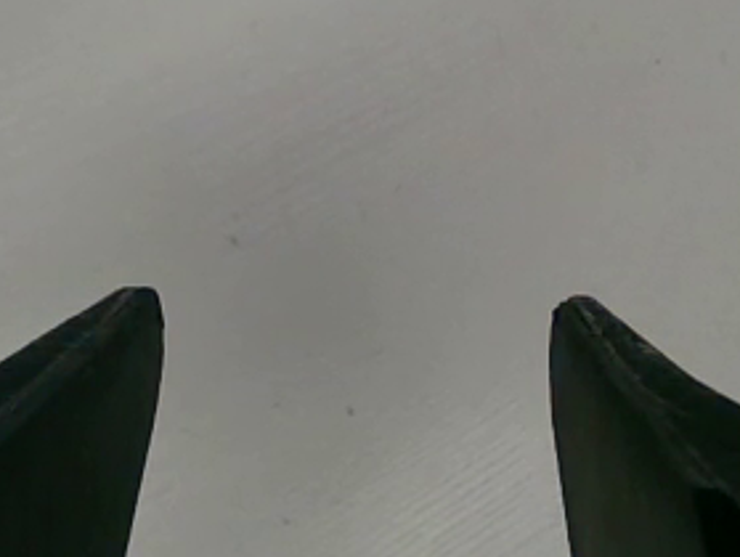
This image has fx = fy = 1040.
The z-distance from the camera to the spot at 563,51 is 32.7 cm.
In camera coordinates, the spot at 701,335 has a depth of 38.1 cm.
Of the spot at 38,311 and the spot at 367,327, the camera is closer to the spot at 38,311.
The depth of the spot at 377,110 is 30.6 cm.
Of the pair the spot at 3,216 and the spot at 621,41, the one farther out is the spot at 621,41.
